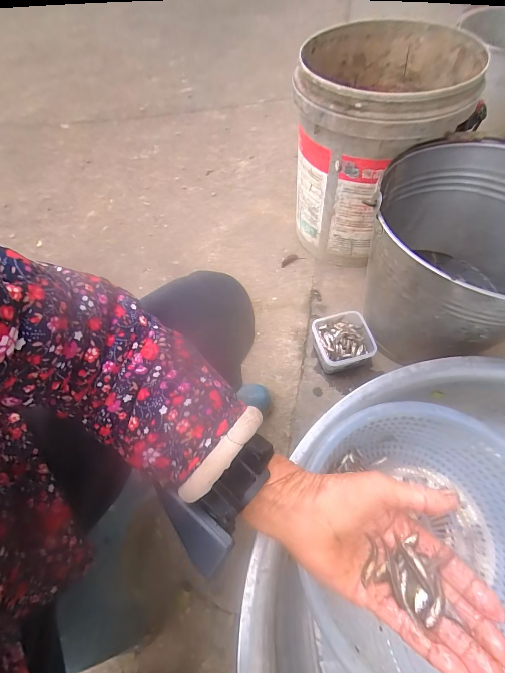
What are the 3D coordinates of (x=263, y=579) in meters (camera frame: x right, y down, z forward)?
(0.012, 0.268, 0.351)

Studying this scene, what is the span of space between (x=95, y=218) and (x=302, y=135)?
770mm

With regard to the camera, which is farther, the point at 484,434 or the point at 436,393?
the point at 436,393

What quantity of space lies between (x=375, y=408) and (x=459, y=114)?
474mm

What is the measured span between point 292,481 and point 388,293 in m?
0.384

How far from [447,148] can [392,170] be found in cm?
11.7

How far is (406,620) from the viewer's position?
0.675ft

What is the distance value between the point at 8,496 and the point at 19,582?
0.068 m

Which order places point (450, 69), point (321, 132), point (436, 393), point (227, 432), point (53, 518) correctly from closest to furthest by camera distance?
point (227, 432) < point (53, 518) < point (436, 393) < point (321, 132) < point (450, 69)

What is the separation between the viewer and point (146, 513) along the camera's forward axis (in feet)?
2.003

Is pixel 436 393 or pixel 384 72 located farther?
pixel 384 72

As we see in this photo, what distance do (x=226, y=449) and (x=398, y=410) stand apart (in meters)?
0.296

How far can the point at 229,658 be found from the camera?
1.576 ft

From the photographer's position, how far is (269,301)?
2.491 feet

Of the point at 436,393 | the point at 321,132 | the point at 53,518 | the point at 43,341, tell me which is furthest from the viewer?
the point at 321,132

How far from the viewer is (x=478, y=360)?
0.459 m

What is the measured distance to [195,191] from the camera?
1.064 m

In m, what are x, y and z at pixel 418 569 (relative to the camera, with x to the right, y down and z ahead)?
(0.113, 0.159, 0.217)

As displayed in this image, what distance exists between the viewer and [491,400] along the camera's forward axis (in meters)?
0.495

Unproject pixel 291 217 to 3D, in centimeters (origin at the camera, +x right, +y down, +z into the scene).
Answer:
(10.8, -33.1, 88.6)

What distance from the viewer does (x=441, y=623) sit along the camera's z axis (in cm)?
20.3

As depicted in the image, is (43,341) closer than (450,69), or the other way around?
(43,341)

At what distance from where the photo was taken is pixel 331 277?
76.9 cm
